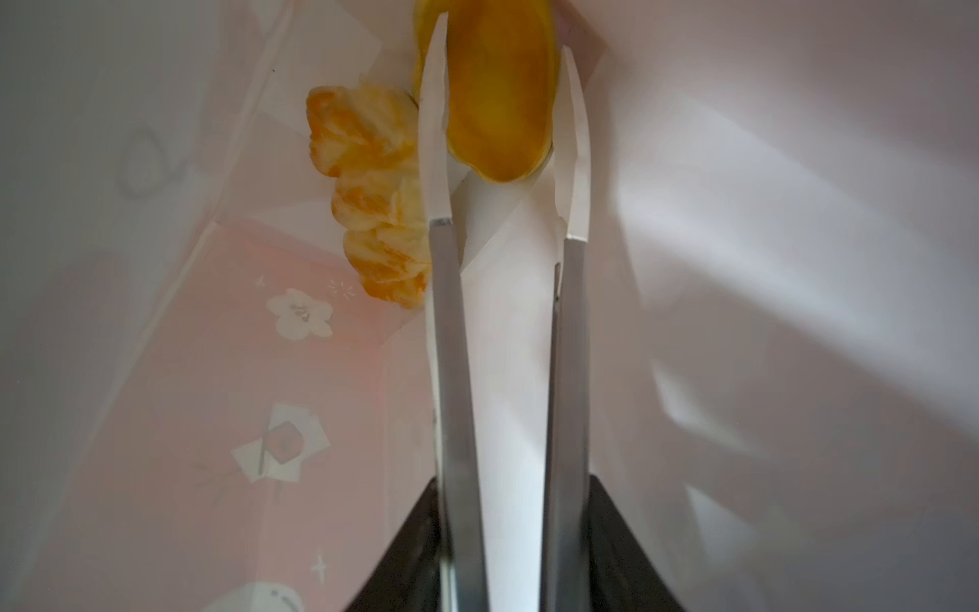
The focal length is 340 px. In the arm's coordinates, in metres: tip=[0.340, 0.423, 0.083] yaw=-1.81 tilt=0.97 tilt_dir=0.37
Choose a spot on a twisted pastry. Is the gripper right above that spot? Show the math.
Twisted pastry: pixel (370, 195)
Spot straight below the gripper: (508, 492)
Error right in the image: about -0.104 m
Error up in the image: about 0.128 m
Image right, in the arm's axes = (cos(yaw), sin(yaw)) = (cos(-1.81), sin(-1.81)) = (-0.237, -0.972)
Image up, in the arm's axes = (-sin(yaw), cos(yaw)) = (0.972, -0.237)
Move = error right * image right + error up * image up = -0.104 * (-0.237, -0.972) + 0.128 * (0.972, -0.237) = (0.149, 0.071) m
Target = tip + move = (0.340, 0.423) + (0.149, 0.071) = (0.489, 0.494) m
Distance to move = sqrt(0.149^2 + 0.071^2) = 0.165 m
Lined up (within 0.02 m)? 0.165 >= 0.02, so no
